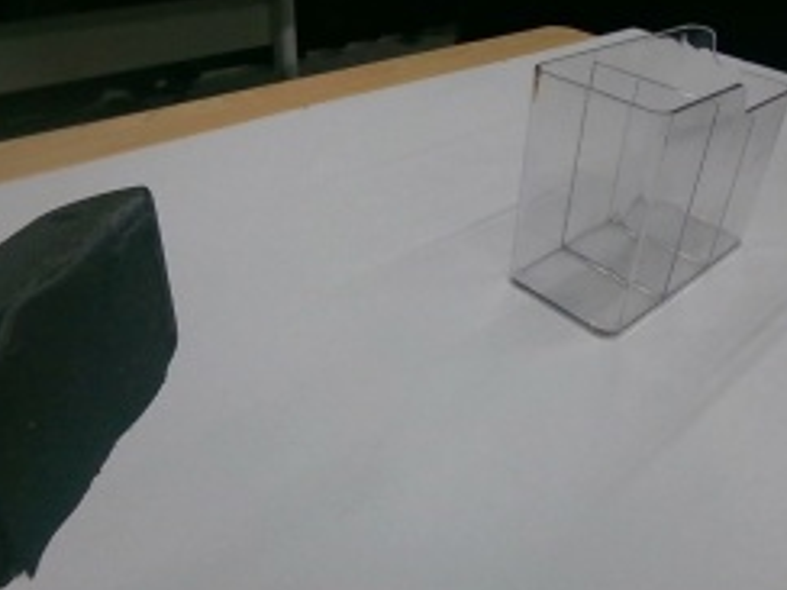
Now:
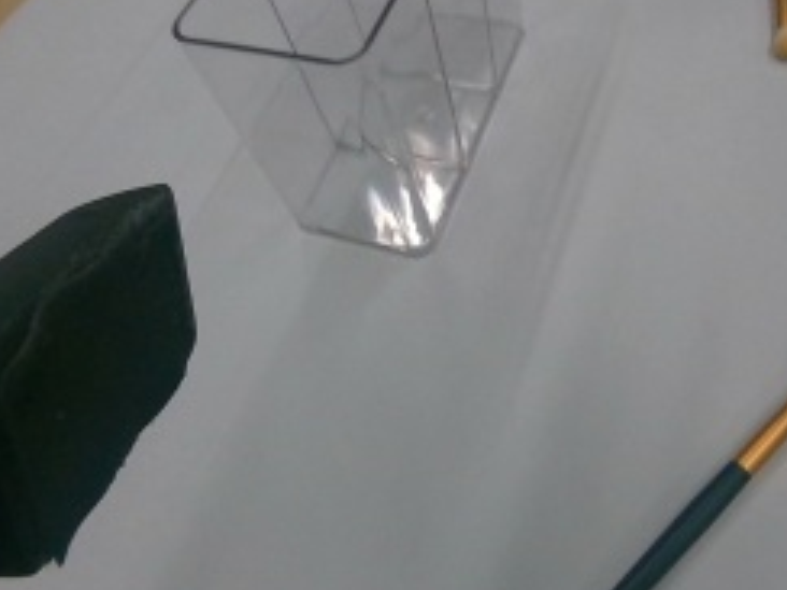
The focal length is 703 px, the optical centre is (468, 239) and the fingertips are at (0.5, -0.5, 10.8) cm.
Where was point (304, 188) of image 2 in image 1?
[526, 260]
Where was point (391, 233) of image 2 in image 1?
[584, 312]
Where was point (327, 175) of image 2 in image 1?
[546, 259]
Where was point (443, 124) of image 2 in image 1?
[658, 268]
